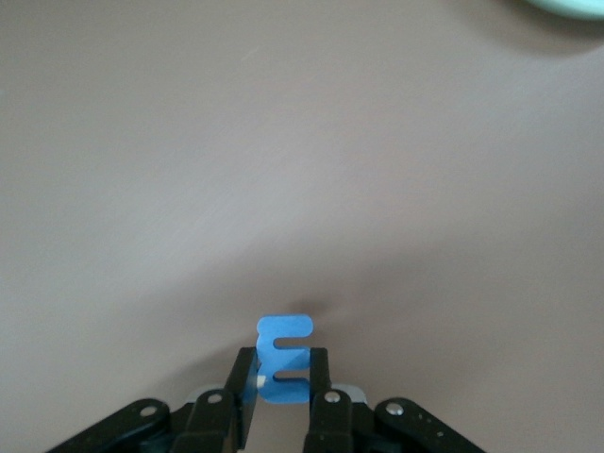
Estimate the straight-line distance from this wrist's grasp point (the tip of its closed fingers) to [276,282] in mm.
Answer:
64

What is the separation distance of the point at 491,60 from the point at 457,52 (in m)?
0.02

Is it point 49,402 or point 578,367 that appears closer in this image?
point 49,402

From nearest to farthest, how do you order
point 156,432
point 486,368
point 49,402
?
point 156,432
point 49,402
point 486,368

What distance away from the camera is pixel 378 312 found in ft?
0.74

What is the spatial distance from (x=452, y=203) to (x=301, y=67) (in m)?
0.13

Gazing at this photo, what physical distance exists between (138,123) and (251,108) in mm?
67

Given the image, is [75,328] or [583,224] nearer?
[75,328]

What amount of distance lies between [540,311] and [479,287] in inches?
1.81

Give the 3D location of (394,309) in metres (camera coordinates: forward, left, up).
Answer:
(0.228, -0.056, -0.049)

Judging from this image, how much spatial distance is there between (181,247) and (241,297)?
0.05 metres

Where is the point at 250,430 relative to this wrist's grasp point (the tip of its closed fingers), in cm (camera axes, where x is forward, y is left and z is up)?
(5.1, 2.2, -5.6)

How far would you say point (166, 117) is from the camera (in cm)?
21.6

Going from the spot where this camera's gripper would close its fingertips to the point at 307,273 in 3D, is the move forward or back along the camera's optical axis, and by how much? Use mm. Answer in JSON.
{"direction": "forward", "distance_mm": 58}

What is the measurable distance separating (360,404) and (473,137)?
7.41 inches

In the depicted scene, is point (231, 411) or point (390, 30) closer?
point (231, 411)

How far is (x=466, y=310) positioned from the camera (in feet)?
0.77

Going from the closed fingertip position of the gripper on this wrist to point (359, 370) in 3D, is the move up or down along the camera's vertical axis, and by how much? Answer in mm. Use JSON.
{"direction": "down", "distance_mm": 24}

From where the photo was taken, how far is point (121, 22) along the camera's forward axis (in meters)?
0.21

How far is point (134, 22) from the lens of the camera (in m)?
0.22

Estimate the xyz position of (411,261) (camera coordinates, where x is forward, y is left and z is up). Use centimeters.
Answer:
(23.0, -6.7, -2.0)

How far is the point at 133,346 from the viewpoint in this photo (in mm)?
209

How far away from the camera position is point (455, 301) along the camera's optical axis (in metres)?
0.23

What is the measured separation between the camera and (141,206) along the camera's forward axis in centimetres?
21.2

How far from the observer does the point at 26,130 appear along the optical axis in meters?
0.21

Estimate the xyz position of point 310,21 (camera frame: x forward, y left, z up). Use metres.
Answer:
(0.229, -0.003, 0.132)

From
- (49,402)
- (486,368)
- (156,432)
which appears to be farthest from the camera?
(486,368)
